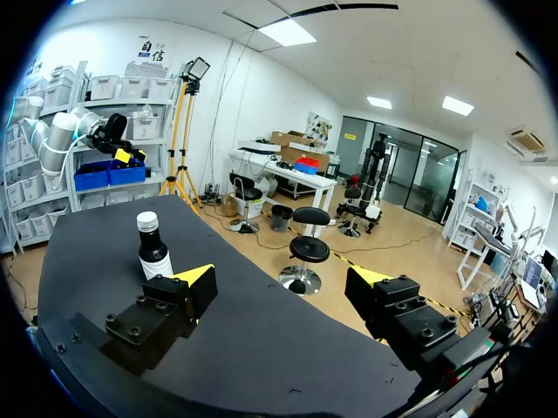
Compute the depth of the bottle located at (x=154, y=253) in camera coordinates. roughly 27.1cm
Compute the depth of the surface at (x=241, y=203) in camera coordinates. roughly 226.0cm
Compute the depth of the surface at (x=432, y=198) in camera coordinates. roughly 384.8cm
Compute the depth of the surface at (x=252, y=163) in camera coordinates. roughly 217.8cm
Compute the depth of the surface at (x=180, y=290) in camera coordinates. roughly 6.4cm
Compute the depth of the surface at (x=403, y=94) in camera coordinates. roughly 236.4cm
